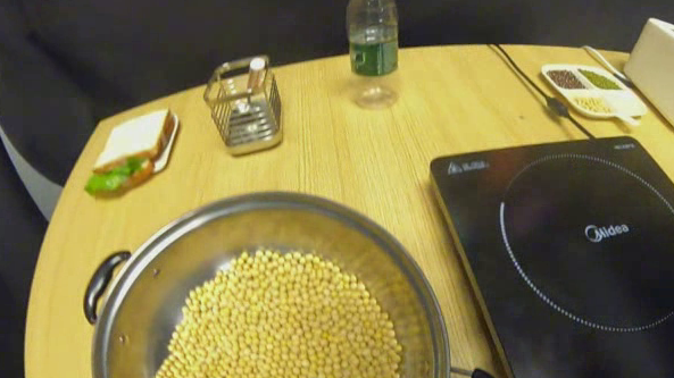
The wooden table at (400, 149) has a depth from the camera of 42 cm.
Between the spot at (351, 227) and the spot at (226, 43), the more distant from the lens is the spot at (226, 43).
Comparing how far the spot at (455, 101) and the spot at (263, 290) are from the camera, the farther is the spot at (455, 101).
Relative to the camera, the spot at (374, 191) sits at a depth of 38 cm.
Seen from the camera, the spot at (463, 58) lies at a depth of 56 cm.
